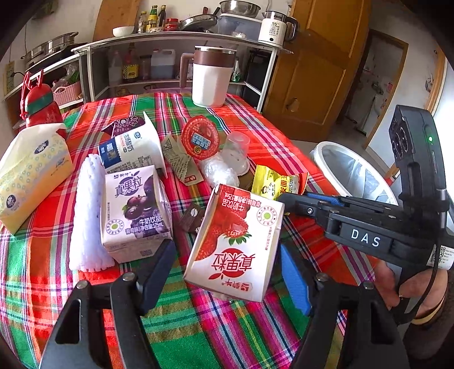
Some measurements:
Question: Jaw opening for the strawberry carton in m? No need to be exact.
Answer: 0.05 m

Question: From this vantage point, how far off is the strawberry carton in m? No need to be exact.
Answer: 0.11 m

